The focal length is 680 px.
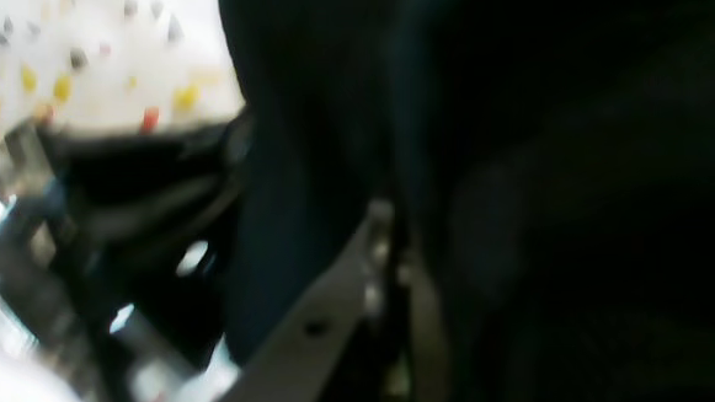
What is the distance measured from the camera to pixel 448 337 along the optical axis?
94mm

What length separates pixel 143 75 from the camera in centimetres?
29.4

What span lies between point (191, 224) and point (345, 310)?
0.130 metres

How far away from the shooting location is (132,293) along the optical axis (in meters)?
0.201

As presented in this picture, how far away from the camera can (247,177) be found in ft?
0.689

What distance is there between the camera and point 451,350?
93 millimetres

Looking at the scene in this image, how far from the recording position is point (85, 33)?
31.0cm

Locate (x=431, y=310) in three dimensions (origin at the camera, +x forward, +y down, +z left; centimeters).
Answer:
(9.6, 1.6, -1.1)

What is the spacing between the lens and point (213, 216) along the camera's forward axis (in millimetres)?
213

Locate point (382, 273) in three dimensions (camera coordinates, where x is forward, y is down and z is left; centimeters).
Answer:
(9.6, 1.0, -0.4)

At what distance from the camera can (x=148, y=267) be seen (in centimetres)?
20.5

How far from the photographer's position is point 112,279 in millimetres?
198

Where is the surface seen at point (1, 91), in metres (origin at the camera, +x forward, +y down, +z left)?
(0.353, -0.048, 0.161)
